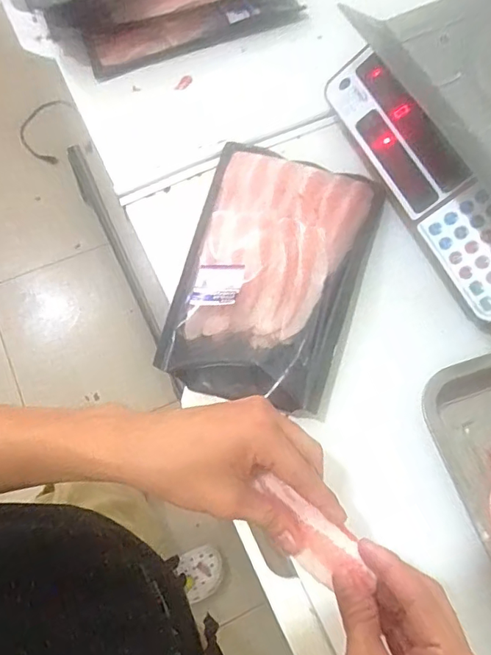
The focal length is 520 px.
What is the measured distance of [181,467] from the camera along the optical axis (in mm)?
321

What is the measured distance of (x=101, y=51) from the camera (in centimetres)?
67.2

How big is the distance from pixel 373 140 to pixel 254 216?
16.6 cm

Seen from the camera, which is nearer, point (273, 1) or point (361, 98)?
point (361, 98)

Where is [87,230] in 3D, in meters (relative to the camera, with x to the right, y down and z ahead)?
(-0.523, -0.321, 1.716)

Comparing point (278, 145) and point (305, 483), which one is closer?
point (305, 483)

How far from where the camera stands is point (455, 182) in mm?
532

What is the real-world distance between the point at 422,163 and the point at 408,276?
0.121m

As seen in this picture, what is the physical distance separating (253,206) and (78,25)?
13.52 inches

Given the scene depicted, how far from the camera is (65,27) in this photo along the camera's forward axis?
65.2cm

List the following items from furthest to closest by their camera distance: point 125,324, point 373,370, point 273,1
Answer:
point 125,324 > point 273,1 > point 373,370

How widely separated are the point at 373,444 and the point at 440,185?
27.6cm

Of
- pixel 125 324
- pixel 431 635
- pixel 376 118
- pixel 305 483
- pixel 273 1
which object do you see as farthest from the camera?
pixel 125 324

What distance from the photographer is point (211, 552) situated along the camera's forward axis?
53.43 inches

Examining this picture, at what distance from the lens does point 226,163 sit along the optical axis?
23.75 inches

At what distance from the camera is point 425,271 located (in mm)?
567

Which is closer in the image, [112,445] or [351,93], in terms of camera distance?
[112,445]

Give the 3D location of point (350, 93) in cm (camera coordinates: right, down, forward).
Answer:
(12.0, -26.8, 59.3)

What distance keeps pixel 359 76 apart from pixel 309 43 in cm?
14.6

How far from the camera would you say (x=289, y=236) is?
21.62 inches

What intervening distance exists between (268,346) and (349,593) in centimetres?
26.2

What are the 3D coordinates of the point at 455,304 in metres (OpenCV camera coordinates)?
(0.224, -0.025, 0.553)

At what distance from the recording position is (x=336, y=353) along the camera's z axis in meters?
0.514
